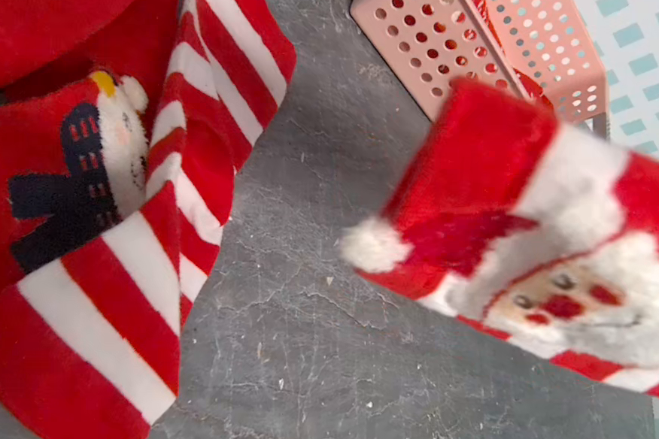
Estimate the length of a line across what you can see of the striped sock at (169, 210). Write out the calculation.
Physical size ≈ 22.0 cm
Edges: (37, 434), (278, 27)
Apparent size = √((278 - 37)² + (434 - 27)²) = 473 px
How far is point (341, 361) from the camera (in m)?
0.298
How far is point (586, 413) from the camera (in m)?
0.541
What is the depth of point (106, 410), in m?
0.190
